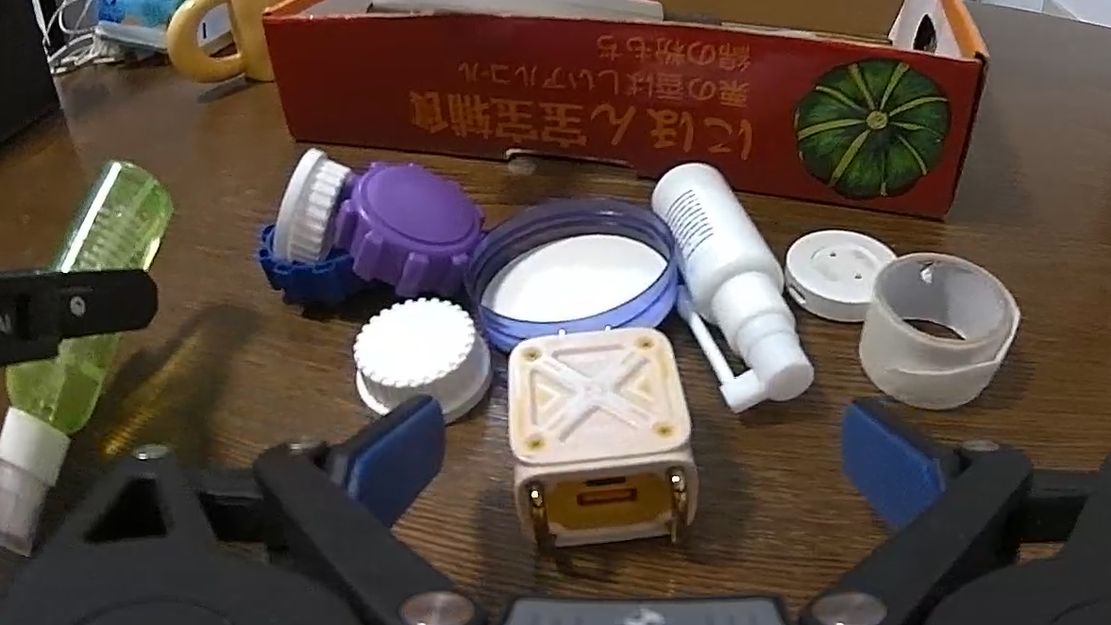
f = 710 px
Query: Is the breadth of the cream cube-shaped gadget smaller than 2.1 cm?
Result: No
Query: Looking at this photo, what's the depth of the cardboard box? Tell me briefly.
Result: The scene depth at the cardboard box is 24.5 cm.
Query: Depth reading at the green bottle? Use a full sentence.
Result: Along the camera's viewing axis, the green bottle is 16.9 cm out.
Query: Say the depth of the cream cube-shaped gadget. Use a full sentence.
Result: The photo places the cream cube-shaped gadget at a depth of 14.6 cm.
